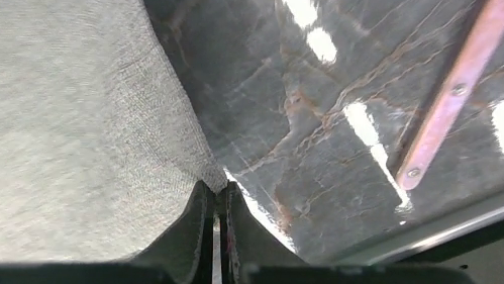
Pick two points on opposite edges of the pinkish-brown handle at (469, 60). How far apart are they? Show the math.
Physical span ≈ 1.2 cm
Opposite edges: (459, 55), (484, 68)
Apparent span = √((484 − 459)² + (68 − 55)²) = 28 px
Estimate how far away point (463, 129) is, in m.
0.187
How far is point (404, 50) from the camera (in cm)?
16.0
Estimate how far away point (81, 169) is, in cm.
18.3
